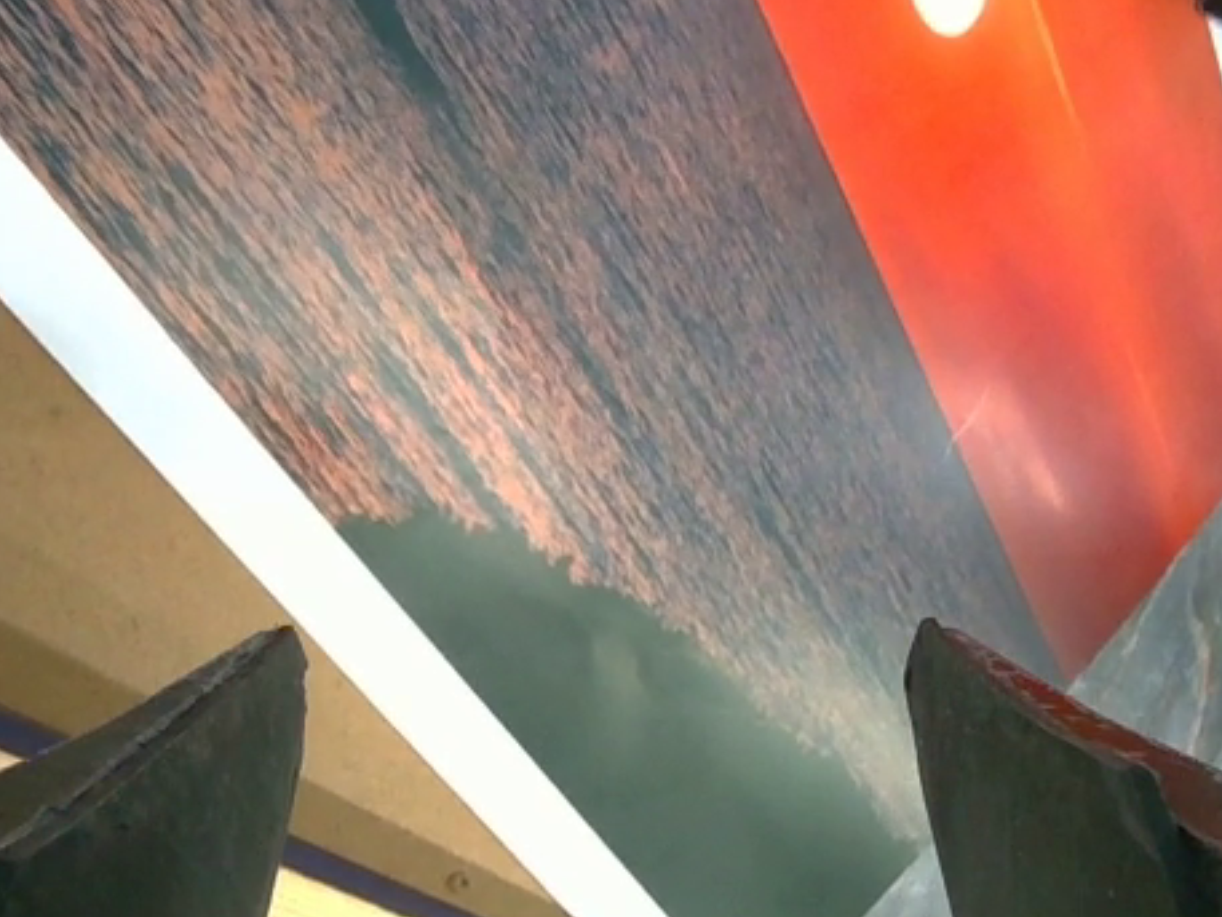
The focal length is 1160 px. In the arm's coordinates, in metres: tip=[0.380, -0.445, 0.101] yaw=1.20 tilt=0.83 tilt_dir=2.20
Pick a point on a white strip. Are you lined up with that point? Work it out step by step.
White strip: pixel (118, 370)
Where the gripper would land if it went straight down: (382, 524)
Gap right in the image ≈ -0.045 m
Gap up in the image ≈ 0.032 m
Image right, in the arm's axes = (cos(yaw), sin(yaw)) = (cos(1.20), sin(1.20)) = (0.362, 0.932)
Image up, in the arm's axes = (-sin(yaw), cos(yaw)) = (-0.932, 0.362)
Move = gap right · image right + gap up · image up = -0.045 · (0.362, 0.932) + 0.032 · (-0.932, 0.362) = (-0.046, -0.030) m
Goal = tip + move = (0.380, -0.445) + (-0.046, -0.030) = (0.334, -0.475) m
Length of the move = √((-0.046)² + (-0.030)²) = 0.055 m
Lined up (within 0.02 m)? 0.055 ≥ 0.02, so no
